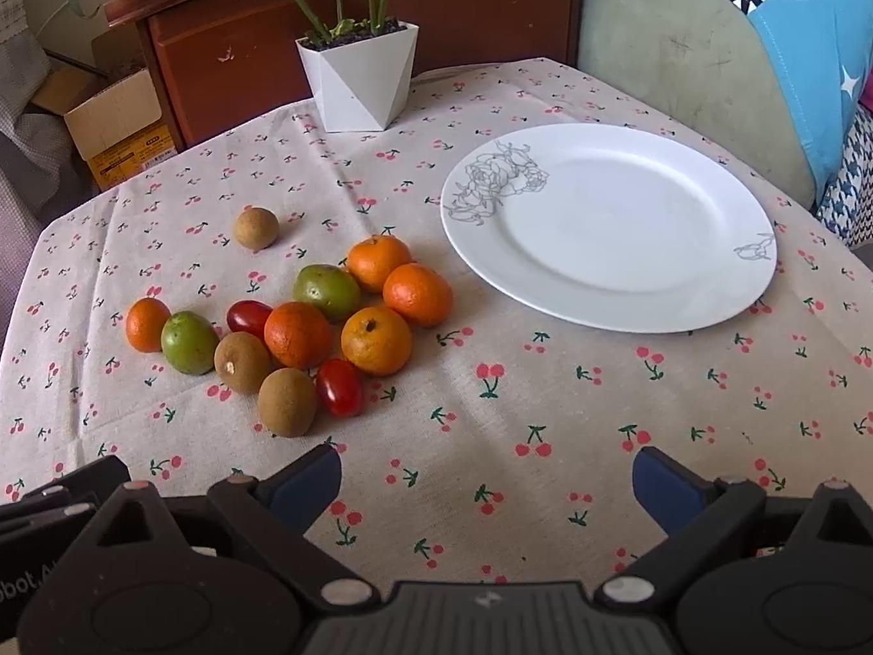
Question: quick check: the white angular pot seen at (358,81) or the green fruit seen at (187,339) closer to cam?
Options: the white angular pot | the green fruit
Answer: the green fruit

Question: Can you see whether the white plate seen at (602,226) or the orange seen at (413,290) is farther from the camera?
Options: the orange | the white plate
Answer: the white plate

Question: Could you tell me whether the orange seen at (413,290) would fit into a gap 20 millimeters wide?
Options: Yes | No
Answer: No

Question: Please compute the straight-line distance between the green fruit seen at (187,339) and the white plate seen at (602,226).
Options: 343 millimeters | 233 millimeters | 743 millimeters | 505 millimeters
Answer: 233 millimeters

